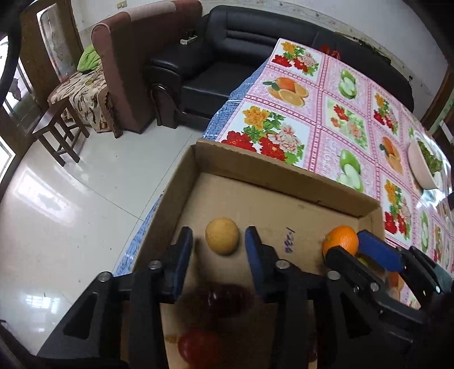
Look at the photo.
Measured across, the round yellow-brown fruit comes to 2.5 cm.
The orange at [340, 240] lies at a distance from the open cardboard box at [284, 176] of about 7.2 cm.
